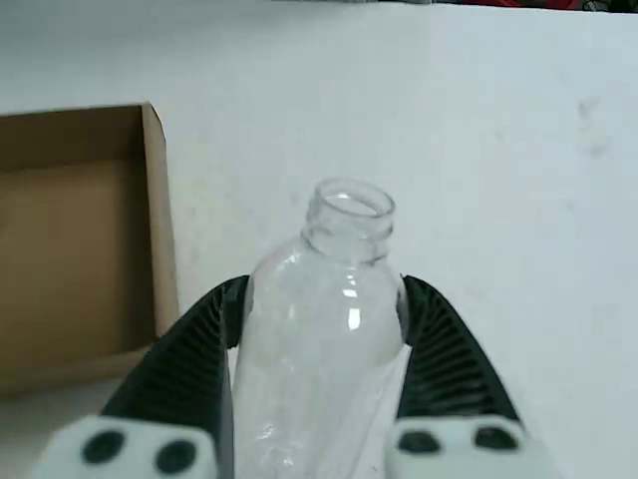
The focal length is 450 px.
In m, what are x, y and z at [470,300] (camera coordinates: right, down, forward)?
(0.098, 0.042, 0.310)

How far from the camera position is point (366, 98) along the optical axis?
0.401 meters

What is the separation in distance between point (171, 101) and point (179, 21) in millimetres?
103

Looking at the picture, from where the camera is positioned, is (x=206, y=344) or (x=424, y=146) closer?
(x=206, y=344)

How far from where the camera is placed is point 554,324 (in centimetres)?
30.8

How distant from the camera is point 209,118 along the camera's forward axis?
0.367 m

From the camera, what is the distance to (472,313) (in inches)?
12.03

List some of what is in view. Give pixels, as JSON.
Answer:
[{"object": "clear bottle", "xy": [321, 334]}]

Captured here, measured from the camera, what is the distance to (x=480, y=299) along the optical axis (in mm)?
311

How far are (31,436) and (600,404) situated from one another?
0.336m

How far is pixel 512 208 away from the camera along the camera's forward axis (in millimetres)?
353

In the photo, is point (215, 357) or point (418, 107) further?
point (418, 107)

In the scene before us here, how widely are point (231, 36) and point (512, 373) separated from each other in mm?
369

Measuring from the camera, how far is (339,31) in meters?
0.444

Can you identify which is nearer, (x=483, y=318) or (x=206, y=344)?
(x=206, y=344)

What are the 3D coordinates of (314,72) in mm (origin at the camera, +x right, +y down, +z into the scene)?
(-11, -152, 410)

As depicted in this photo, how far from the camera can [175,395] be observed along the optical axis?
0.088 metres

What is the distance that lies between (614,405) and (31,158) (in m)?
0.418
